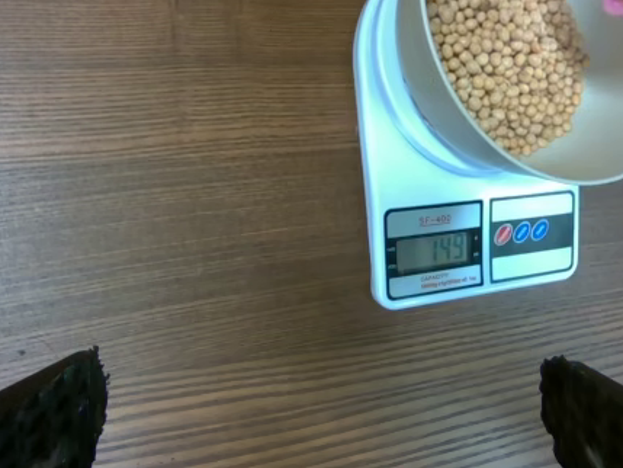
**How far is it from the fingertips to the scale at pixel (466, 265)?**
8.5 in.

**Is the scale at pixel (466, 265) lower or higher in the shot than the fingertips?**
Higher.

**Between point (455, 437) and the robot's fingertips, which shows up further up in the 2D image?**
The robot's fingertips.

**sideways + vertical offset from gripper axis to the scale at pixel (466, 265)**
3.3 in to the right, then 3.4 in down.

